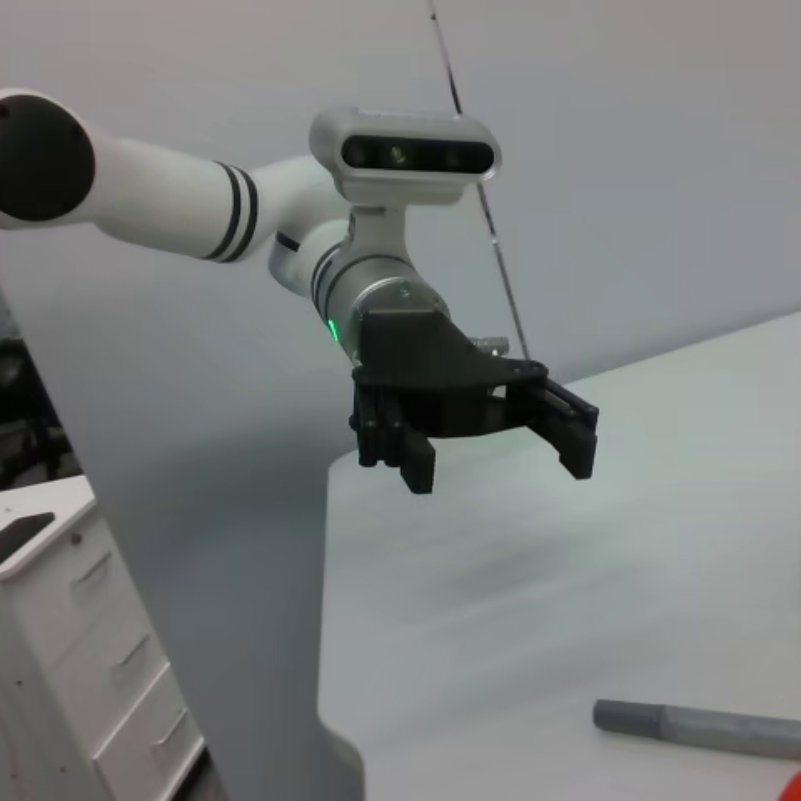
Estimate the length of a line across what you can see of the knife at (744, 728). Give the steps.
Physical span ≈ 1.6 cm
Opposite edges: (741, 754), (746, 714)
Span in pixels = √((746 - 741)² + (754 - 714)²) = 40 px
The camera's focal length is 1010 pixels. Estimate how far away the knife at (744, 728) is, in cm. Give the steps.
Depth = focal length · physical span / span in pixels = 1010 · 1.6 / 40 = 40.4 cm
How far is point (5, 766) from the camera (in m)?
1.57
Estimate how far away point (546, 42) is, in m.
0.82
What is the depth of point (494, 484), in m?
0.75
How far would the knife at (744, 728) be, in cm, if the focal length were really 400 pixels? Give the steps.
Depth = focal length · physical span / span in pixels = 400 · 1.6 / 40 = 16.0 cm
